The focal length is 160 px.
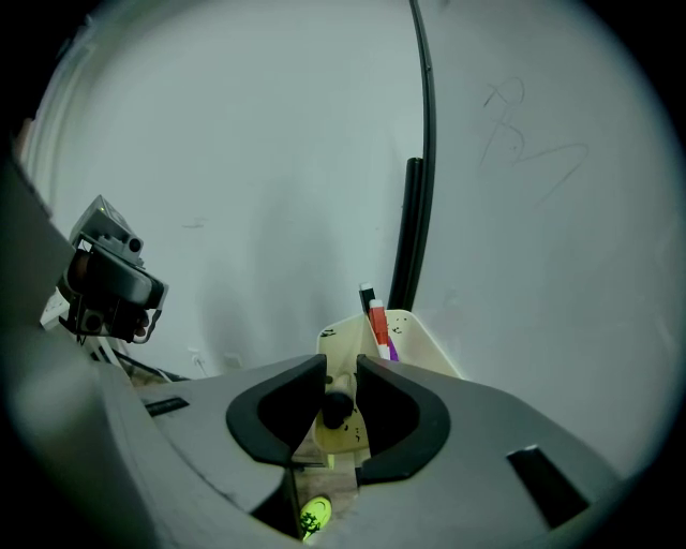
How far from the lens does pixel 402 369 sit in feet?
0.250

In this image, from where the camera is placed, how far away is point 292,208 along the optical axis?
52.2 centimetres

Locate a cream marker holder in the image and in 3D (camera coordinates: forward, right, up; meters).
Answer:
[413,341], at (0.158, 0.074, -0.072)

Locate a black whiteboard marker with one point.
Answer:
(337, 405)

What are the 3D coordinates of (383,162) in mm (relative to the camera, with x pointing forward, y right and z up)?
(507, 140, 402)

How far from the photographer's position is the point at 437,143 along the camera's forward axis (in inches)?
4.58

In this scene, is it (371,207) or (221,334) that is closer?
(371,207)

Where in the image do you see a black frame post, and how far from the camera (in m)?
(415,232), 0.163 m

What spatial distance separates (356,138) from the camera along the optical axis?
470 mm

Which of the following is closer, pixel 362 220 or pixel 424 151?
pixel 424 151

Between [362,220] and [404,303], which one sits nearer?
[404,303]

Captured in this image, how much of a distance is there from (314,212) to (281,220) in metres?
0.119

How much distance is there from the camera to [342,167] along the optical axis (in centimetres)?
49.9

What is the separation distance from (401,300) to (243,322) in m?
0.692

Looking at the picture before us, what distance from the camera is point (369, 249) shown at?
0.600 metres

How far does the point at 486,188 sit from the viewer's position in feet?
0.253

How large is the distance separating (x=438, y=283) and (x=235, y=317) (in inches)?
29.90

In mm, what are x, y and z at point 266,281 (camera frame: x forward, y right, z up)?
(587, -299, -28)

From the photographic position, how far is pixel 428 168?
13.5cm

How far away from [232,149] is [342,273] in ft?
2.044
